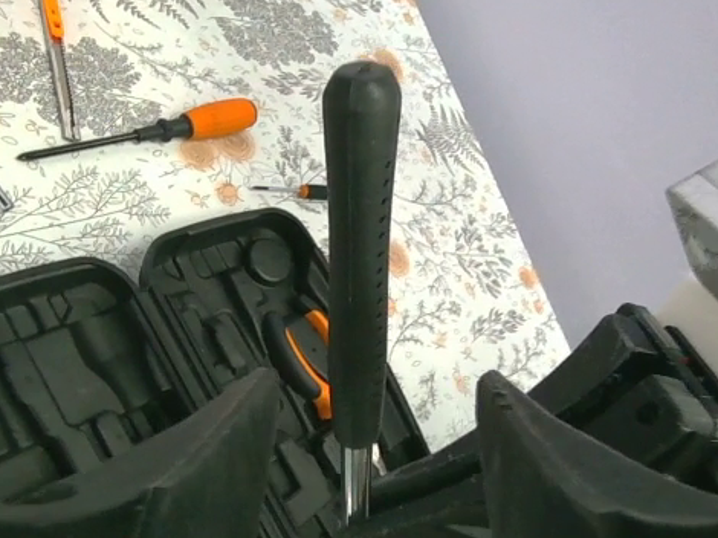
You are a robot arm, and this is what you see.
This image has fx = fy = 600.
1. Is this statement true or false: the black-handled screwdriver seen at (362,95) is not to the right of the thick orange screwdriver seen at (223,118)?
False.
2. If this photo were printed on thin paper and viewed through the back against a light, would the thick orange screwdriver seen at (223,118) appear to the right or left of the black-handled screwdriver seen at (362,95)?
Right.
3. With only the camera's flash lighting them and equally reflective surfaces, which should I tell someone will look brighter, the thick orange screwdriver seen at (223,118) or the black-handled screwdriver seen at (362,95)?
The black-handled screwdriver.
